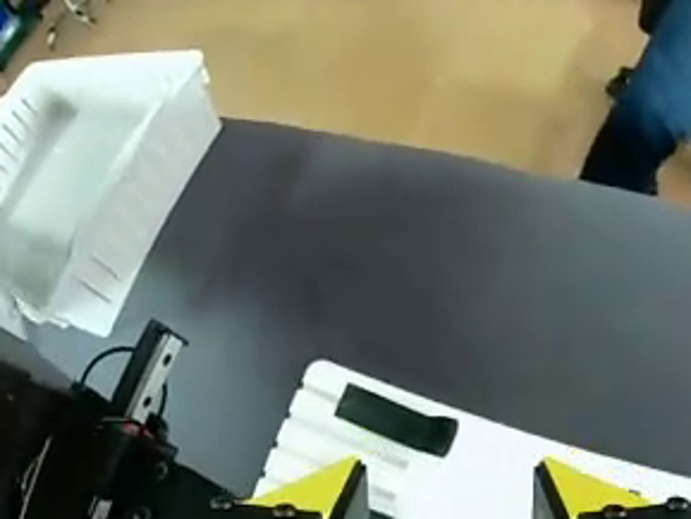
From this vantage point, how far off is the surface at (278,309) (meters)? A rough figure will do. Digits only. 0.34
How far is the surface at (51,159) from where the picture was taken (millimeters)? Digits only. 537
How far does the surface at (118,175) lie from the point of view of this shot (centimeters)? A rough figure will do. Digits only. 34
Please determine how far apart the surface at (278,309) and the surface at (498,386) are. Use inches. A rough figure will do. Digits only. 6
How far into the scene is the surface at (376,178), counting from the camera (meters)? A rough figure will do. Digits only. 0.37
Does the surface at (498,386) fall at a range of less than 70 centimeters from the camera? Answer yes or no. Yes.
